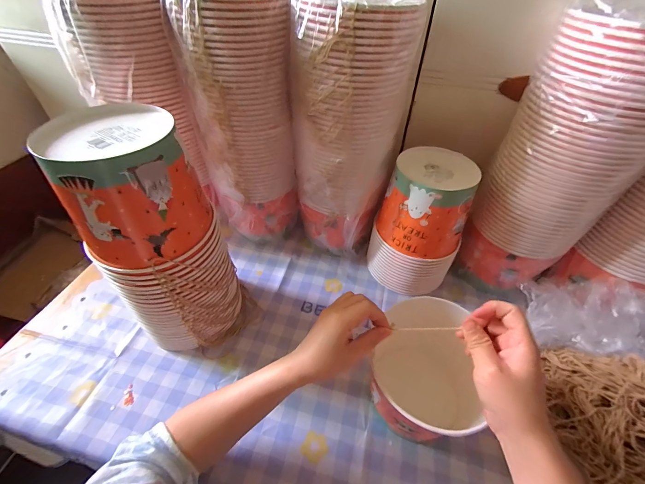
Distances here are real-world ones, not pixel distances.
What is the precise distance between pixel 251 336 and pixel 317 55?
1.417ft

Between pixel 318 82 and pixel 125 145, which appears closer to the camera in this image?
pixel 125 145

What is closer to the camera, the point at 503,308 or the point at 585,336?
the point at 503,308

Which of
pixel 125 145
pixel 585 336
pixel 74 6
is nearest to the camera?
pixel 125 145

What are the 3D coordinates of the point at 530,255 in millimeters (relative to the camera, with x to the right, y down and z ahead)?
(339, 22, 478)

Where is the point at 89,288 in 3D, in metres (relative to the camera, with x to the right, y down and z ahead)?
(-0.450, 0.090, 0.568)

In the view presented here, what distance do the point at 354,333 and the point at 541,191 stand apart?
324mm

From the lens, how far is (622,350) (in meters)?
0.438

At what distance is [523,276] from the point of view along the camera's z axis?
1.726 ft

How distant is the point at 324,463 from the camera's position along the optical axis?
1.285 feet

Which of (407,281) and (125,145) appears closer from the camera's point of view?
(125,145)

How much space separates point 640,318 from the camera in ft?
1.389

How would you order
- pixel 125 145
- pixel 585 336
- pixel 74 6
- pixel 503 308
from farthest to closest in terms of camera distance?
1. pixel 585 336
2. pixel 74 6
3. pixel 125 145
4. pixel 503 308

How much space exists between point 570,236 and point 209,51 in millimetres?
582

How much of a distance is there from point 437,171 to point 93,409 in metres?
0.631

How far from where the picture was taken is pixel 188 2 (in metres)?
0.353

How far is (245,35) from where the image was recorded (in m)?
0.379

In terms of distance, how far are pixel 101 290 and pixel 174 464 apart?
39.7 cm

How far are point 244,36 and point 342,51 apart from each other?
0.132 metres

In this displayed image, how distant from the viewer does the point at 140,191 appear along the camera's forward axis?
296 mm

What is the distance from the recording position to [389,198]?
499 millimetres

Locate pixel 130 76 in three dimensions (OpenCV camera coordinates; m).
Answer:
(-0.276, -0.238, 0.423)

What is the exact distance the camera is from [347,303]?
0.332 m
